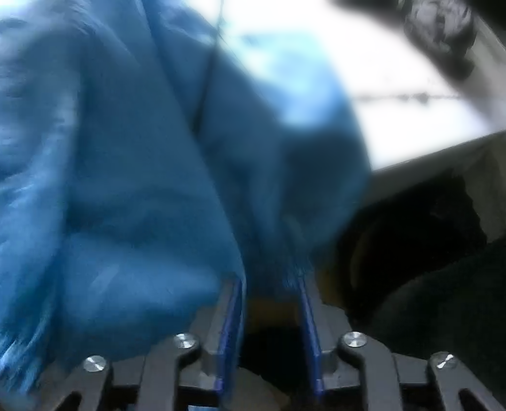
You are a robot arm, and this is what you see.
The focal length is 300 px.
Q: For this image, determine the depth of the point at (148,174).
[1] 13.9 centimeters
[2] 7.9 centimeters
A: 1
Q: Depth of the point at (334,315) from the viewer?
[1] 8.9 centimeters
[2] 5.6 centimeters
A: 1
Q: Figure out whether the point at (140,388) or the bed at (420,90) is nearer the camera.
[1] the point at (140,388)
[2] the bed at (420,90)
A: 1
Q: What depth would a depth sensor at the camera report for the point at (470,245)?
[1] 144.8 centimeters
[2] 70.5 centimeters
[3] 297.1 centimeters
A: 2
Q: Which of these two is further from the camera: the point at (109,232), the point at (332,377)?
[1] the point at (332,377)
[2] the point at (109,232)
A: 2
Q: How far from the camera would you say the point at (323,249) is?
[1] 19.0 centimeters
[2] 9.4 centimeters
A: 1
